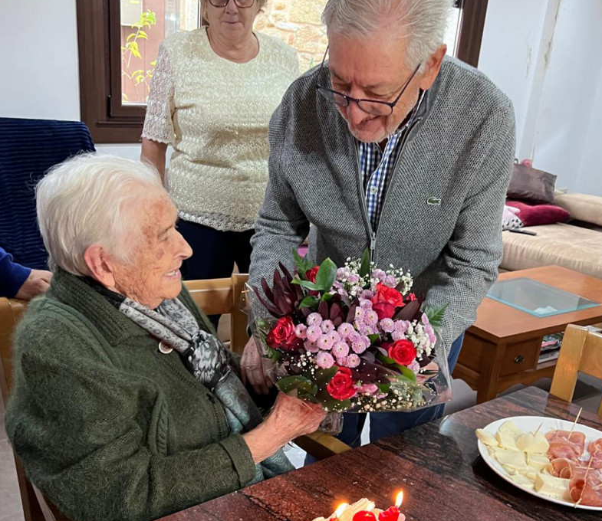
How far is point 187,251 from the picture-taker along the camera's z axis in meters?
1.33

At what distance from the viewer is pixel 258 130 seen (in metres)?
2.28

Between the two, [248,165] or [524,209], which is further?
[524,209]

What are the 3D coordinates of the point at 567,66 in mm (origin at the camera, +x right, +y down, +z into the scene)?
(2420, -1768, 5805)

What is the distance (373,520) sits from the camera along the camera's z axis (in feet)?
3.07

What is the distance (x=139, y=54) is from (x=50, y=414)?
3.19 metres

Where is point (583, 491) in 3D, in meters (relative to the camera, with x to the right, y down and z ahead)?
(0.49, 0.40, 1.09)

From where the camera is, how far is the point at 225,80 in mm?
2236

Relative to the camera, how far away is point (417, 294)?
5.17ft

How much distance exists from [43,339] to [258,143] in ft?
4.53

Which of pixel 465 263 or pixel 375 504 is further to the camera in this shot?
pixel 465 263

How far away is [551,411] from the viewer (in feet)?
4.70

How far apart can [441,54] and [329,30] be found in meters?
0.23

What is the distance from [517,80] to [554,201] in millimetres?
1209

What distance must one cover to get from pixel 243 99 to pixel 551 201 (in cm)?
365

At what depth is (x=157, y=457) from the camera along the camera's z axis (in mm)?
1116

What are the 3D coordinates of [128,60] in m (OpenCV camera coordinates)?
(-1.03, -1.20, 3.78)

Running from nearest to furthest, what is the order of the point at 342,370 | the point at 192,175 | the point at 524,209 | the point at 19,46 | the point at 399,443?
the point at 342,370 → the point at 399,443 → the point at 192,175 → the point at 19,46 → the point at 524,209

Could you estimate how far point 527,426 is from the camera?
133 centimetres

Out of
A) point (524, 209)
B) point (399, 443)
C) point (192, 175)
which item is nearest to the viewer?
point (399, 443)

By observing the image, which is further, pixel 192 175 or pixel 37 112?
pixel 37 112

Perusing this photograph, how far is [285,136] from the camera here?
1.54 m

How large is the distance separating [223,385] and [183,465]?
29 centimetres
